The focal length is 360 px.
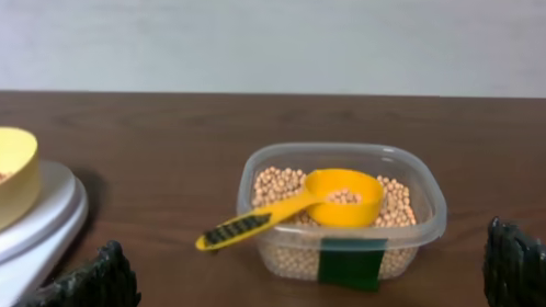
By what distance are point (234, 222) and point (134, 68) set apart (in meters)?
0.46

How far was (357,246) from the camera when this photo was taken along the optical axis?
0.24 m

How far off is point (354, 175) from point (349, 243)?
0.08 metres

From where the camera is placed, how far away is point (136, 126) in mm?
521

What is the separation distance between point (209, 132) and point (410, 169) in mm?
292

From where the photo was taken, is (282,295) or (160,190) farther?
(160,190)

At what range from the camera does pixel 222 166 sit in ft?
1.43

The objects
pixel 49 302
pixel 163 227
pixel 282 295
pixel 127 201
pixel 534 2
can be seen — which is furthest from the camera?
pixel 534 2

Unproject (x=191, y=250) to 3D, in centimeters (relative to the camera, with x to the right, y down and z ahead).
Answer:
(-7.2, 8.7, 32.6)

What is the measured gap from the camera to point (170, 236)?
13.41 inches

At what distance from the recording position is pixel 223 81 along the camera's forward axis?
611 millimetres

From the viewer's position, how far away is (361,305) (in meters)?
0.28

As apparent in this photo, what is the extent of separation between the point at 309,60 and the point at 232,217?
0.33 meters

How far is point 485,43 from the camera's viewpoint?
0.56 m

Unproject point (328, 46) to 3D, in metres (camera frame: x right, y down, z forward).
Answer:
(0.092, -0.176, 0.574)

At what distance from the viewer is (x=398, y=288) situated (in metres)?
0.29

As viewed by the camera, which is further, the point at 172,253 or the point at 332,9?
the point at 332,9
